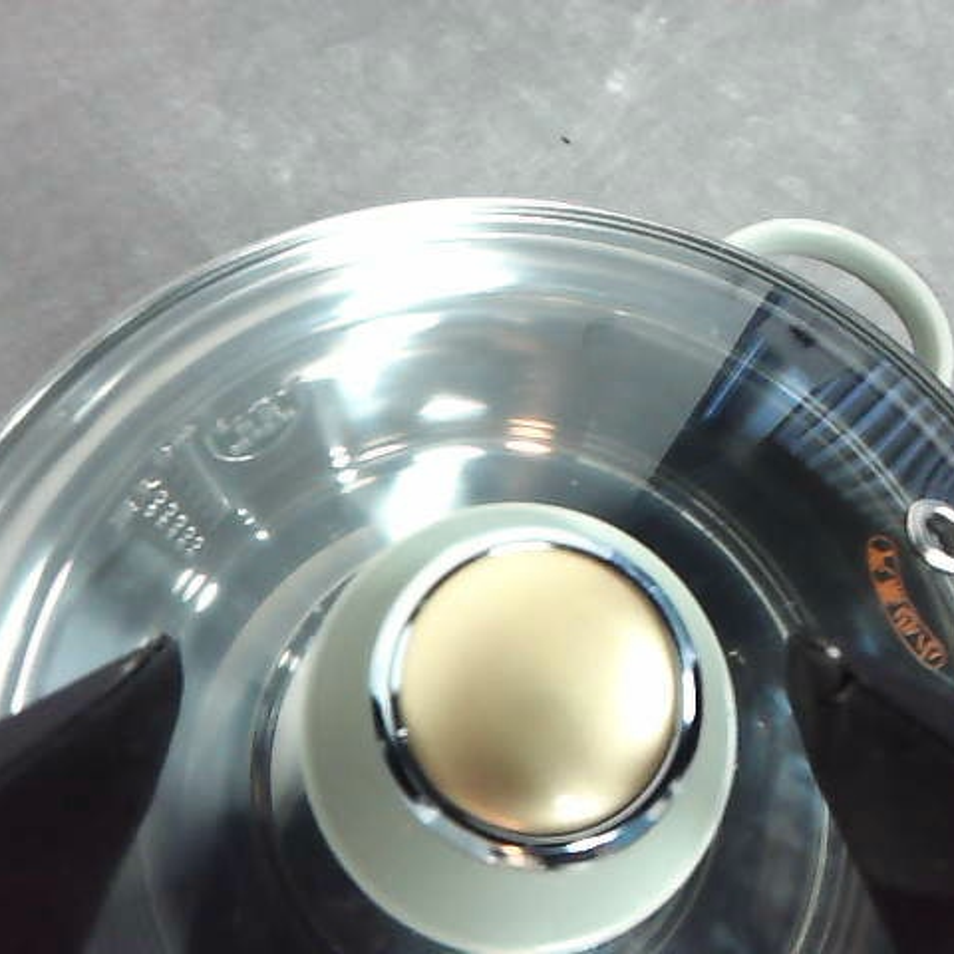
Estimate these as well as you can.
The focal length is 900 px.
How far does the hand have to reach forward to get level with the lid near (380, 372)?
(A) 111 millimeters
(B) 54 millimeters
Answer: (A) 111 millimeters
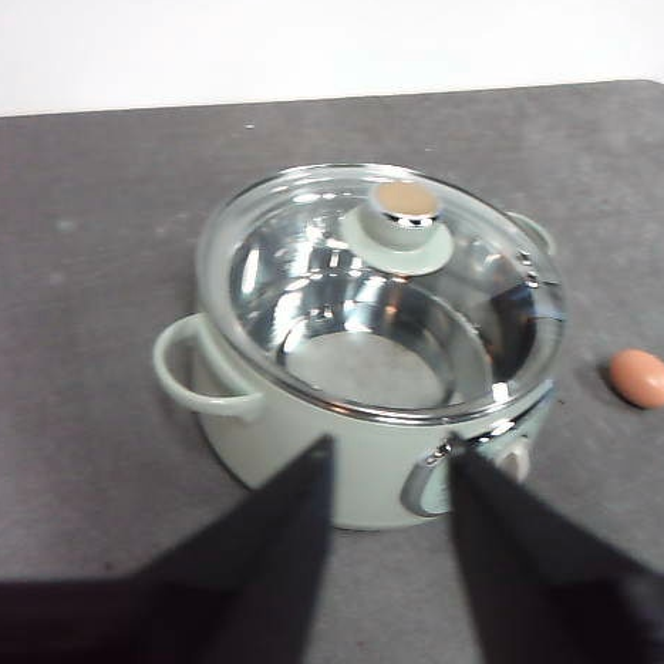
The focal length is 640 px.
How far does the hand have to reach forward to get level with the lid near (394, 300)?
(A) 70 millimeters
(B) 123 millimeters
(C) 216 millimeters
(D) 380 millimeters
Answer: (D) 380 millimeters
